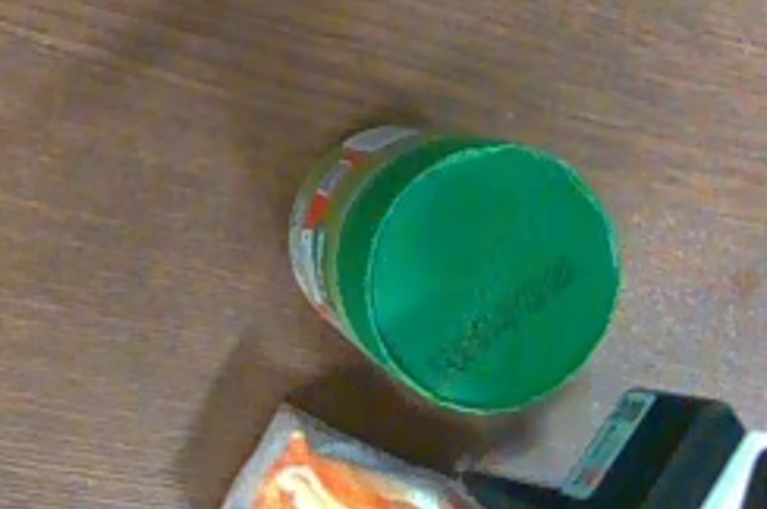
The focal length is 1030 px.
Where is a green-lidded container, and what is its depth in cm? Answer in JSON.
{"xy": [451, 240], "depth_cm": 24.2}
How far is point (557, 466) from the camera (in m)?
0.343
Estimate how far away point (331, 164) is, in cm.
30.1
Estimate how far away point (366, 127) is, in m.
0.323
